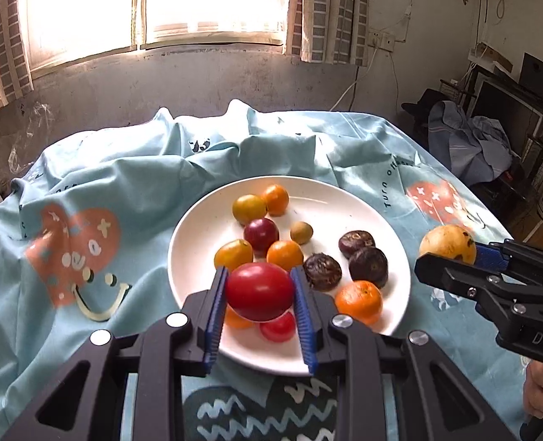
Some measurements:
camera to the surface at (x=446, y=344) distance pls It's roughly 0.207 metres from the lens.
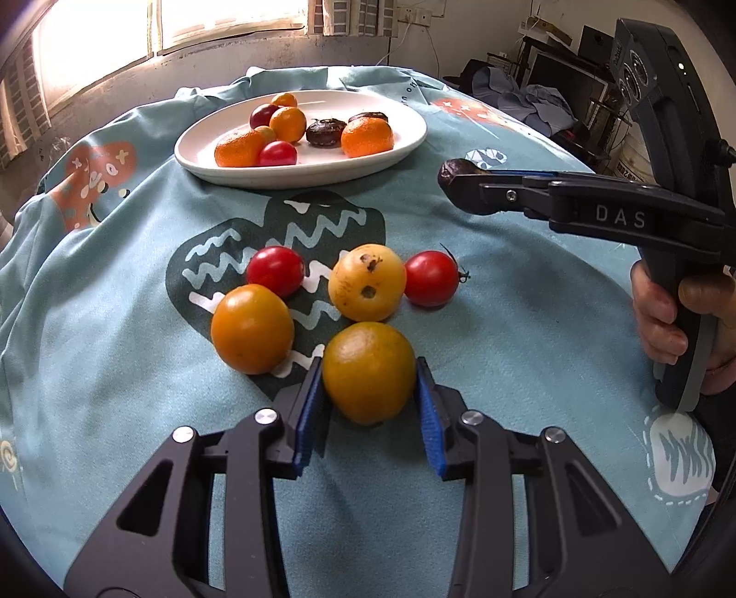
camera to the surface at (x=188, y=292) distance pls It's roughly 0.141 metres from the lens.
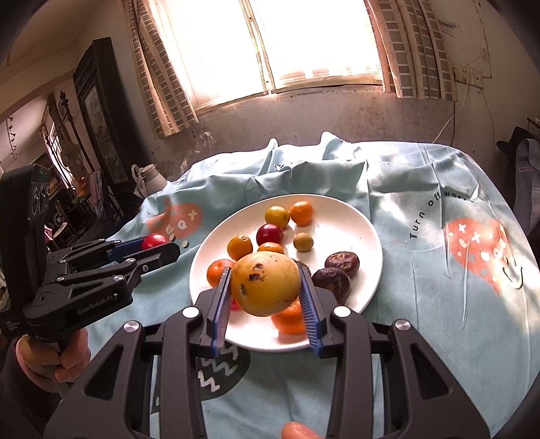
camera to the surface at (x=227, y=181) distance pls It's roughly 0.408 metres from the lens.
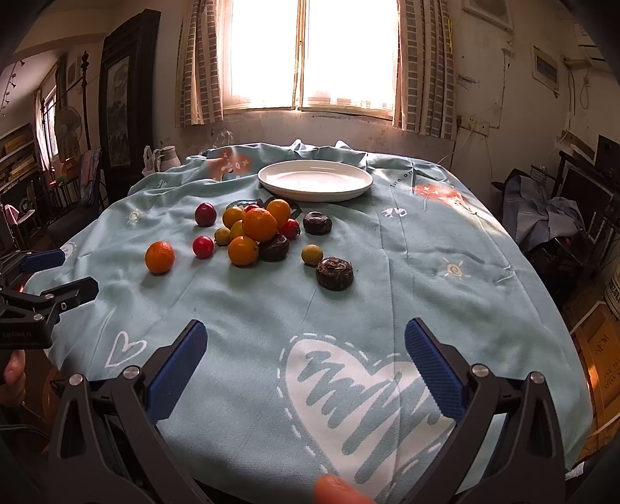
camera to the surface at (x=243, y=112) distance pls It's roughly 1.218 metres from the lens.
